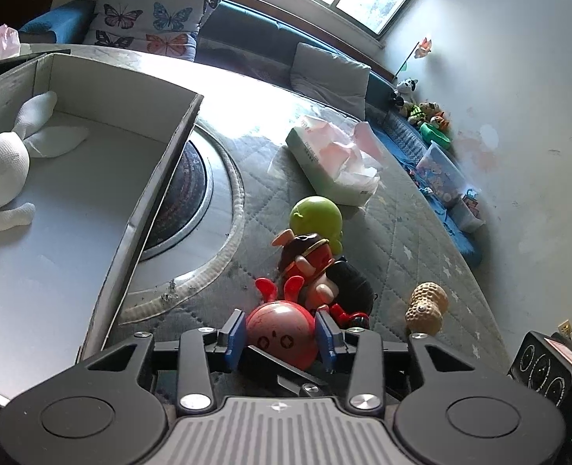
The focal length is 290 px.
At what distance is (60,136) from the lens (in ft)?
0.629

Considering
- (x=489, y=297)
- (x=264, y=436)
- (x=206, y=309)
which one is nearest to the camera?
(x=264, y=436)

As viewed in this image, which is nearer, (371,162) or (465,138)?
(371,162)

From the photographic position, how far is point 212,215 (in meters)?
0.251

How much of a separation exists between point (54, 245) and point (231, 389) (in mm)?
151

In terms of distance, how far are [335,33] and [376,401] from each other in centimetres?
288.2

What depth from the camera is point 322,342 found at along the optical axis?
11.8cm

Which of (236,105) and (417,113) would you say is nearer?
(236,105)

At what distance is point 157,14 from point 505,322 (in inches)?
104.35

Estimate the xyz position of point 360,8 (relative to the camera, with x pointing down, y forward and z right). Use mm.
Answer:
(-2224, 2183, 736)

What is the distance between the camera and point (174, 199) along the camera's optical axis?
240mm

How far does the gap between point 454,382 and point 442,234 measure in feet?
1.723

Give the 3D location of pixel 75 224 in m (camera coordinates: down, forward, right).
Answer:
(-0.008, 0.169, -0.150)

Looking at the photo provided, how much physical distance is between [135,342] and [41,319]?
10.1 centimetres

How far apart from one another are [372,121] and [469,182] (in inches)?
34.55

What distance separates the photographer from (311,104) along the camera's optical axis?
60.5 centimetres

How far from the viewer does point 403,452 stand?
0.142 ft

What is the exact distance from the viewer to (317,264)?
0.192m

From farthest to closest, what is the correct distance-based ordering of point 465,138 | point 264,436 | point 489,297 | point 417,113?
point 417,113, point 465,138, point 489,297, point 264,436

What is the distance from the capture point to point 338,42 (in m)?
2.064

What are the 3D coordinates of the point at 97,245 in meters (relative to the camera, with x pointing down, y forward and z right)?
(0.007, 0.169, -0.129)

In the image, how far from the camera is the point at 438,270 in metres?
0.403
